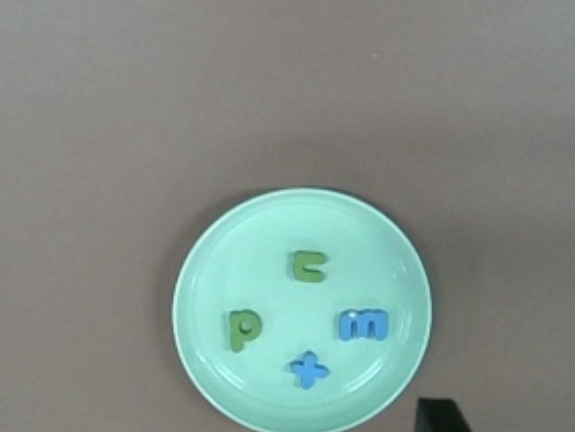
camera to the green plate @ (198,352) distance pls
25 in

What distance is point (226,267) from the camera at?
24 in

Depth of point (293,392) from the viewer?
25 in

Length of the straight line joining point (307,315) and the green plate @ (198,352)?
4 in

depth from camera for point (479,140)
25 in

Find the distance between point (116,61) and the camera.
23 in

In this picture, how far from the camera is point (307,315)?
25 in

